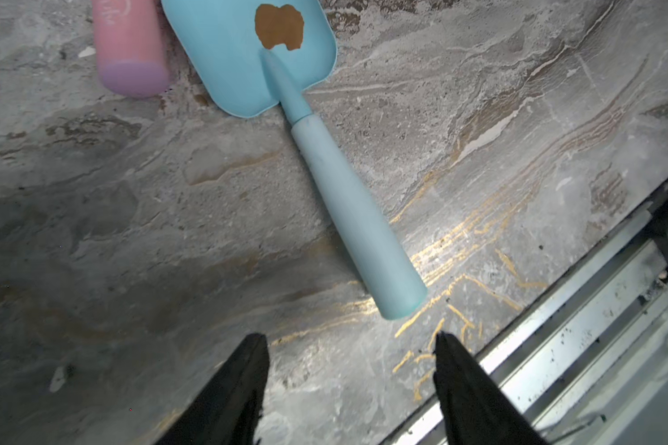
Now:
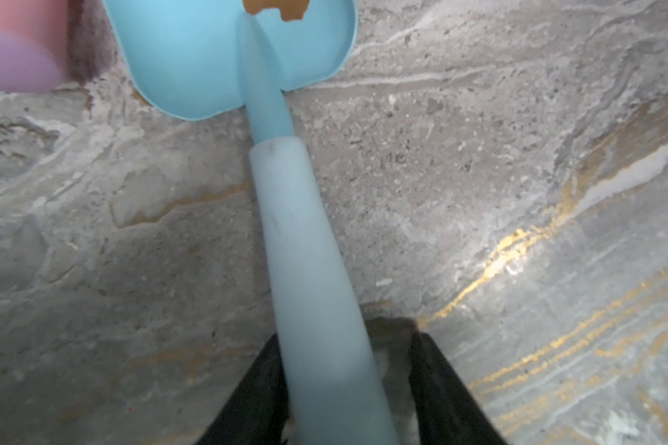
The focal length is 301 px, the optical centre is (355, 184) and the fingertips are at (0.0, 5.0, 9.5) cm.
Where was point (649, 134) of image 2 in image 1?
[493, 115]
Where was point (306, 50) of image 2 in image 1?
[306, 67]
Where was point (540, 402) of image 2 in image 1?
[449, 262]
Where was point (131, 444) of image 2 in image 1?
[209, 322]
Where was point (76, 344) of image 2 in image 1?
[165, 263]
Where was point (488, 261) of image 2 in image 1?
[417, 188]
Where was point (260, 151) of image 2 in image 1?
[301, 123]
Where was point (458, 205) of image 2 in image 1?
[399, 158]
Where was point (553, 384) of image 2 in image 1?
[455, 251]
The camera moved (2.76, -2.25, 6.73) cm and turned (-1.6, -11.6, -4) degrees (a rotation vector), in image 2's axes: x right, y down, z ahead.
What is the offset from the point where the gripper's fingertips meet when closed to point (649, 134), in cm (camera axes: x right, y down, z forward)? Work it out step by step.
Match in image 1: (493, 115)
Lens distortion: small
Without the rotation = (493, 115) rotated by (1.6, 11.6, 4) degrees = (583, 110)
Parallax in x = 583 - 649 = -66 px
Pixels from centre = 583 - 355 = 228 px
Depth = (focal length * move right - pixels from centre * move ahead) / parallax = (301 * 2.76 - 228 * 6.73) / (-66) = (830.76 - 1534.44) / (-66) = -703.68 / (-66) = 10.7 cm
Right of the camera: about 10.5 cm
Down from the camera: about -1.6 cm
Offset = (right, down, depth) - fingertips = (10.5, -1.6, 10.7) - (0.0, 5.0, 9.5) = (10.5, -6.6, 1.2) cm
Between the fingers? no
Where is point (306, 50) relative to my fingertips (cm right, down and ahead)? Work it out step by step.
Match in image 1: (306, 67)
Lens distortion: small
Without the rotation = (306, 67) rotated by (1.6, 11.6, 4) degrees = (376, 57)
Parallax in x = 376 - 306 = 70 px
Pixels from centre = 376 - 355 = 21 px
Depth = (focal length * move right - pixels from centre * move ahead) / parallax = (301 * 2.76 - 21 * 6.73) / 70 = (830.76 - 141.33) / 70 = 689.43 / 70 = 9.8 cm
Right of the camera: about -1.6 cm
Down from the camera: about -4.1 cm
Offset = (right, down, depth) - fingertips = (-1.6, -4.1, 9.8) - (0.0, 5.0, 9.5) = (-1.6, -9.1, 0.3) cm
Between the fingers? no
